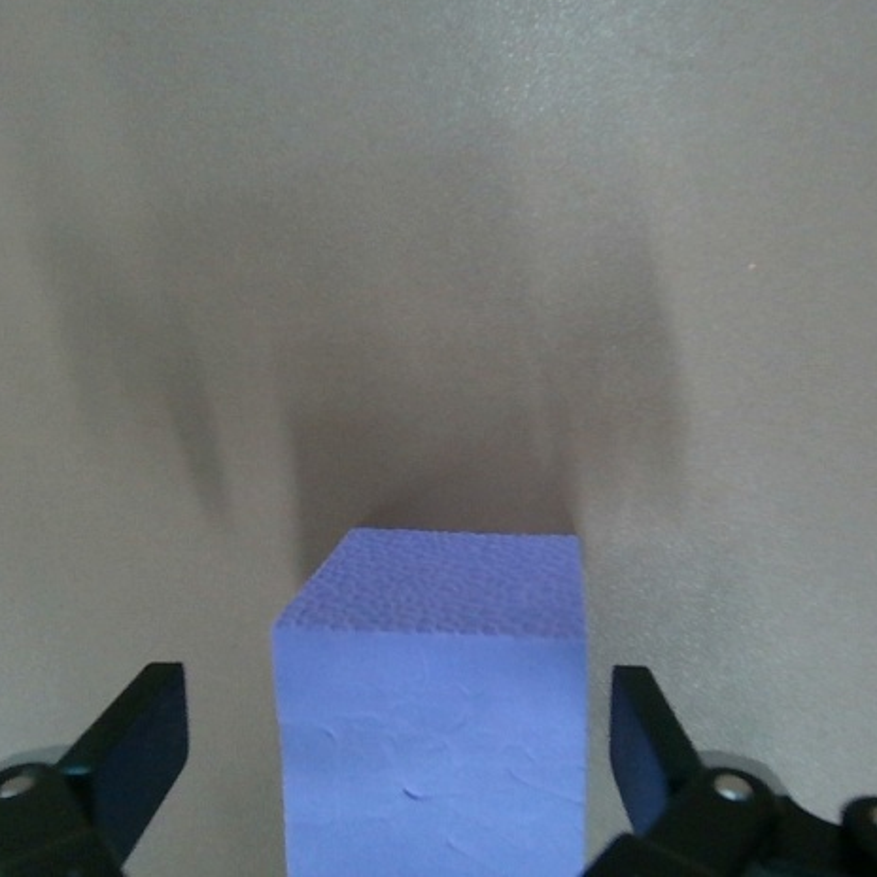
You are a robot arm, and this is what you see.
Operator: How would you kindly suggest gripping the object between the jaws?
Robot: Gently, by its two opposite sides
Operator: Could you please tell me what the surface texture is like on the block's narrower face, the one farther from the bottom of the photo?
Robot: Dimpled and pebbly
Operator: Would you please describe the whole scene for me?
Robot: A bluish-purple block sits on a plain grey surface, near the bottom of the view. Two black gripper fingers are open on either side of it, and soft shadows stretch across the surface beyond the block.
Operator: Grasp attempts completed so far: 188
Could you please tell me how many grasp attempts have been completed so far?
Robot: So far, 188 grasp attempts have been completed.
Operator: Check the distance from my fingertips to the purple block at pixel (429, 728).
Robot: around 28mm
